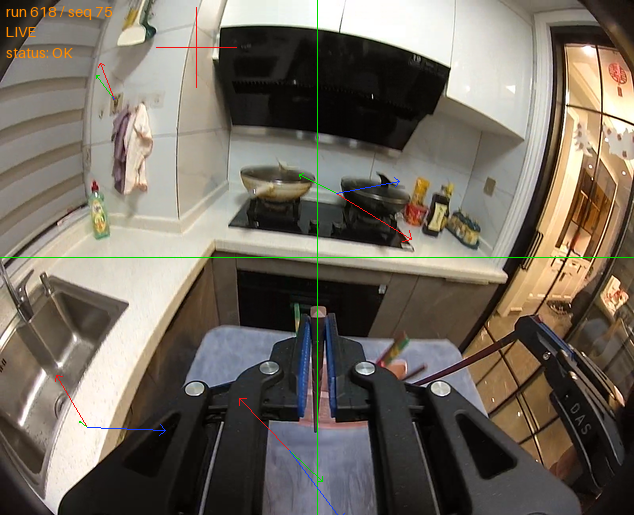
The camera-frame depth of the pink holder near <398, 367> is 38 cm.
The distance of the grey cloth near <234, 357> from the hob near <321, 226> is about 67 cm.
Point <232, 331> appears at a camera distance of 57 cm.
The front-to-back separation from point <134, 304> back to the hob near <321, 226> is 55 cm.
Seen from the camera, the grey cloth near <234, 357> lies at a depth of 50 cm.
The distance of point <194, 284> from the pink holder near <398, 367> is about 62 cm.
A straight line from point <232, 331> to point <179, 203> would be 50 cm long.
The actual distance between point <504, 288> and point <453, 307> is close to 34 cm.
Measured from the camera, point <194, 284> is 69 cm away.
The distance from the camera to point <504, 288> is 101 cm.
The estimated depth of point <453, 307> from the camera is 103 cm.
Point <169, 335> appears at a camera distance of 53 cm.
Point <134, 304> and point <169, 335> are 13 cm apart.
